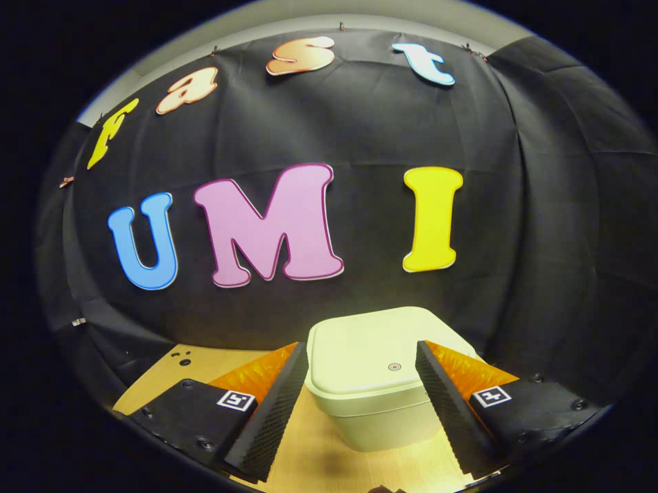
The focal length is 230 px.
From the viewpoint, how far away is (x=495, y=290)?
1.842 ft

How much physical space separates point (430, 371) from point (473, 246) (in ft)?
1.834

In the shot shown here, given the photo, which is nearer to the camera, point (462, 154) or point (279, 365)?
point (279, 365)

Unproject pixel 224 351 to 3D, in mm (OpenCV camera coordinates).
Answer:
(-423, 451, 696)

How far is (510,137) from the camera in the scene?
16.86 inches

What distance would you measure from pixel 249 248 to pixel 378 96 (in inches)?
21.55

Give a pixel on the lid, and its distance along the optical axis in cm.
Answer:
[364,352], 25.2 cm

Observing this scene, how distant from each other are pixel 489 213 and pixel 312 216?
0.487 meters

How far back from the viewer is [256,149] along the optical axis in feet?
1.519

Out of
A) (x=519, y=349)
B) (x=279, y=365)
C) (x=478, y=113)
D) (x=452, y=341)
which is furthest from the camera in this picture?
(x=519, y=349)

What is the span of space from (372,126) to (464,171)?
0.886 feet

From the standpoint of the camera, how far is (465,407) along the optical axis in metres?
0.052

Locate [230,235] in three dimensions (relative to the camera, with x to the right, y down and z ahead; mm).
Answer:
(-248, -33, 514)

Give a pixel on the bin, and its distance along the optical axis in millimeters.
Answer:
(378, 404), 180 millimeters

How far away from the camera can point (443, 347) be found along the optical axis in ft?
0.379

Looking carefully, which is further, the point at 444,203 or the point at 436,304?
the point at 436,304

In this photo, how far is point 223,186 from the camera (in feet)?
1.572

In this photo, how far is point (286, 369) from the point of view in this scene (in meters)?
0.103

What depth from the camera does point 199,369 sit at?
0.563 m
